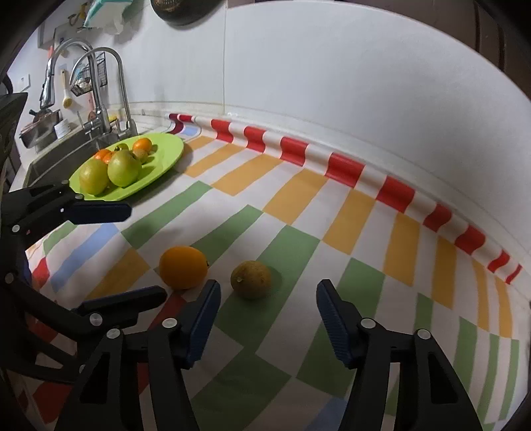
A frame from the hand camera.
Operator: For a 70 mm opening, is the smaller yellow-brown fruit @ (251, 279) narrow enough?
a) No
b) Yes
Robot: b
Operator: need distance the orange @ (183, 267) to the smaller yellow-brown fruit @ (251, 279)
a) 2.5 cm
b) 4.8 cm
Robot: b
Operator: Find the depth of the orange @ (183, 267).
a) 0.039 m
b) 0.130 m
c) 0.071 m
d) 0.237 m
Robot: b
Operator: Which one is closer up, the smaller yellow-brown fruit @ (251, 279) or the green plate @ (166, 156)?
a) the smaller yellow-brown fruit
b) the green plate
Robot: a
